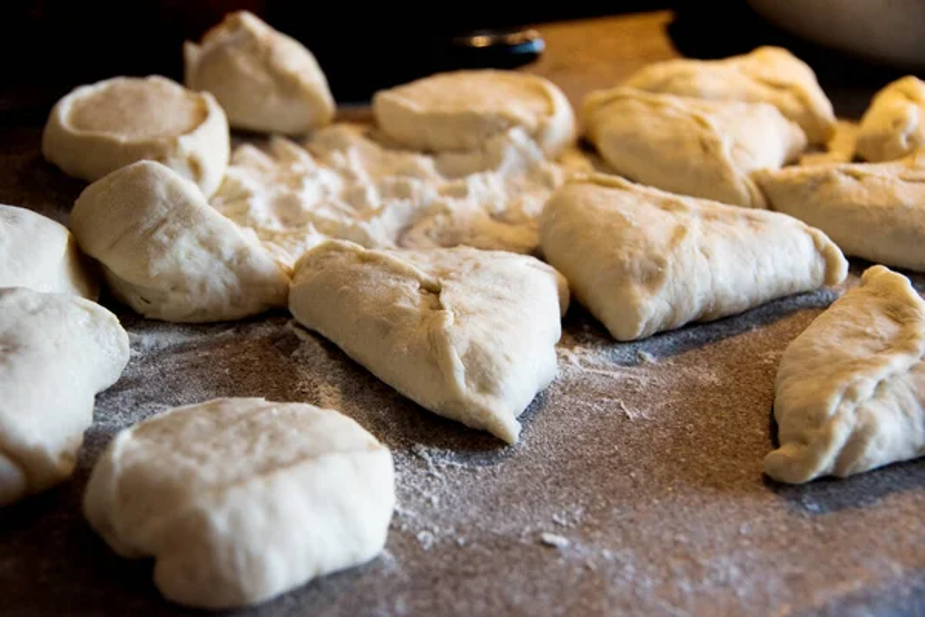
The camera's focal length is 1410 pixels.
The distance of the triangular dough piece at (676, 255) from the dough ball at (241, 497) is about 19.1cm.
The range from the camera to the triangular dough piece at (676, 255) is 50.2cm.
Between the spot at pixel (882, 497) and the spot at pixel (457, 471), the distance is 13.1cm.
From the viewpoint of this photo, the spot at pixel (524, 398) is 46.0cm away.
